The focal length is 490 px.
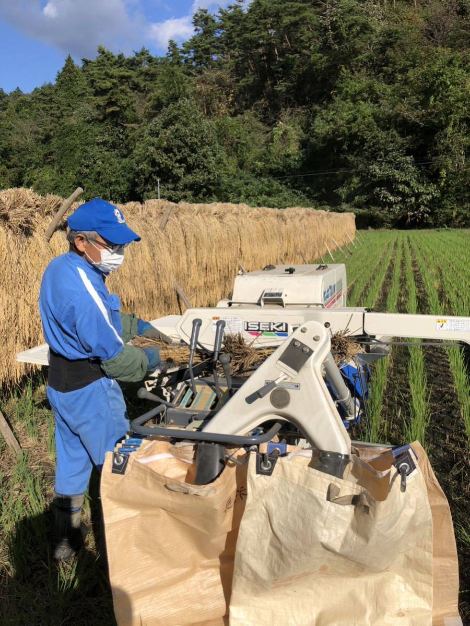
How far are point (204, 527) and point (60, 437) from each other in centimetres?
118

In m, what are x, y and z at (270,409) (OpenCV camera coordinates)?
(0.14, 0.39, 2.01)

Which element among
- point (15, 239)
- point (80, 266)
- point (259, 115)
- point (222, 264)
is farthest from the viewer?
point (259, 115)

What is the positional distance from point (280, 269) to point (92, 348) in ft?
8.90

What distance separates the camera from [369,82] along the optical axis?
39.9 meters

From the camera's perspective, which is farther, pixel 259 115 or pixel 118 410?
pixel 259 115

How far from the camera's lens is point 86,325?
235cm

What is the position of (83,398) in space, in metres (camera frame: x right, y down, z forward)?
(-0.79, 0.45, 2.60)

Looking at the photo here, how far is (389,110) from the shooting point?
35.1 meters

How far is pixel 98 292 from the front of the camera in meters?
2.49

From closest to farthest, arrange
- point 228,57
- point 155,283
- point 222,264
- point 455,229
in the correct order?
point 155,283 < point 222,264 < point 455,229 < point 228,57

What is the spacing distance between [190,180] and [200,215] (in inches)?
826

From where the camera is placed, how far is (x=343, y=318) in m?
3.47

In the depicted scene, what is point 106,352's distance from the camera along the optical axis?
241 cm

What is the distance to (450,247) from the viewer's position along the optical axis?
17.3 m

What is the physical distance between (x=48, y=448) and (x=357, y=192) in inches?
1415

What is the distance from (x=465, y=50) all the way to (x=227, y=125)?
19766 millimetres

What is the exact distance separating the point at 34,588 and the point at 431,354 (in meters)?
5.36

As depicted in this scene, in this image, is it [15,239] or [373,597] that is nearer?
[373,597]

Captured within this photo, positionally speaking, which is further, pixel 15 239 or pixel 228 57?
pixel 228 57

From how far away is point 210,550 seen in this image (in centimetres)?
197

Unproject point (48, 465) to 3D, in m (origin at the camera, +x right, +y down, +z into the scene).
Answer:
(-1.49, 1.22, 3.96)

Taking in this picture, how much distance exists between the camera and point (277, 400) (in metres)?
1.98
